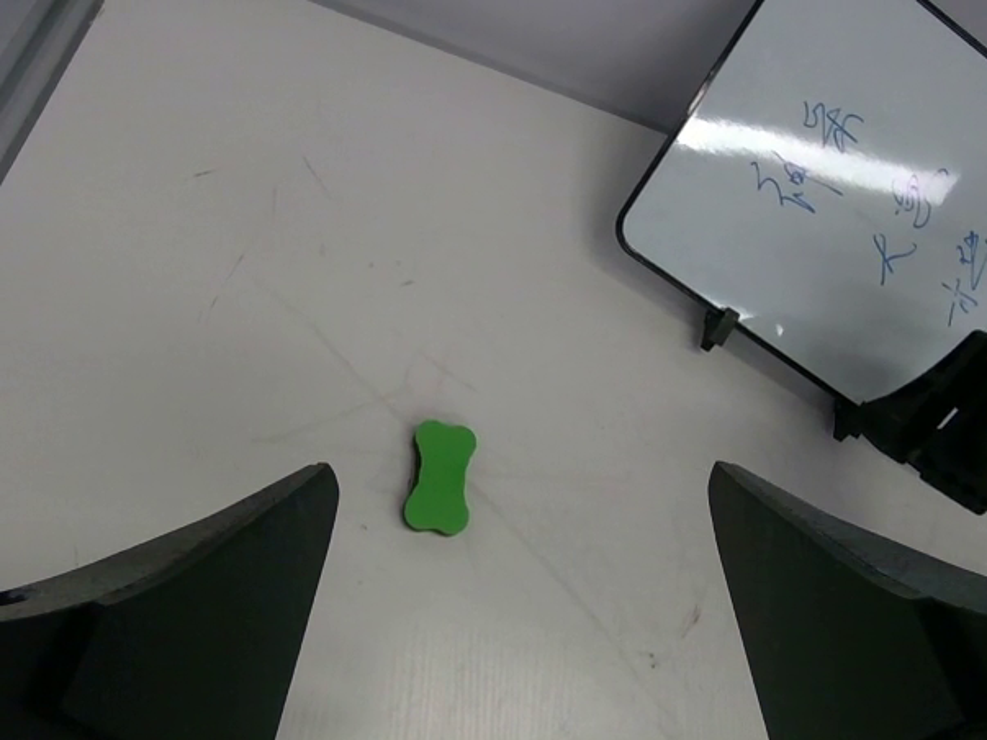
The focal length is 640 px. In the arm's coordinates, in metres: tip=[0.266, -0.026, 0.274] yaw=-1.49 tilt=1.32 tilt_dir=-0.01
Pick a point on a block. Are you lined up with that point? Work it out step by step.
Block: at (439, 478)
Spot straight below the gripper: (377, 605)
Offset right in the image ≈ 0.030 m
Offset up in the image ≈ 0.076 m
Image right, in the arm's axes = (cos(yaw), sin(yaw)) = (cos(-1.49), sin(-1.49)) = (0.081, -0.997)
Image up, in the arm's axes = (-sin(yaw), cos(yaw)) = (0.997, 0.081)
Move = offset right * image right + offset up * image up = 0.030 * (0.081, -0.997) + 0.076 * (0.997, 0.081) = (0.078, -0.024) m
New position = tip + move = (0.266, -0.026) + (0.078, -0.024) = (0.344, -0.050) m
Distance to move = sqrt(0.078^2 + (-0.024)^2) = 0.082 m
Lined up (within 0.02 m)? 0.082 >= 0.02, so no
